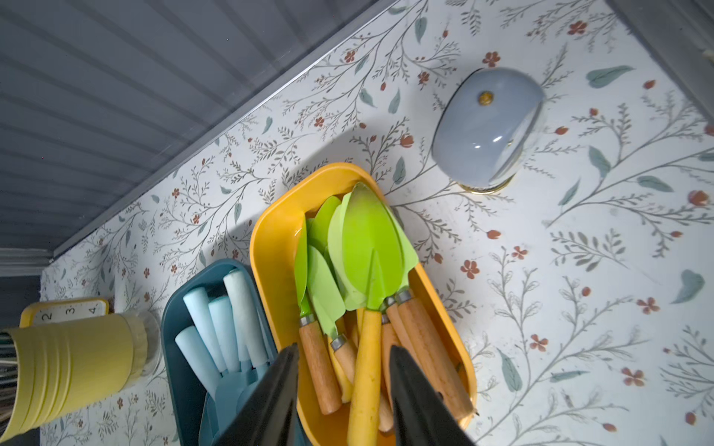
[request] How close are the fingertips to the orange box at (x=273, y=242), distance-wise (millimeters)? A rough figure will do. Number only.
[reply] 228
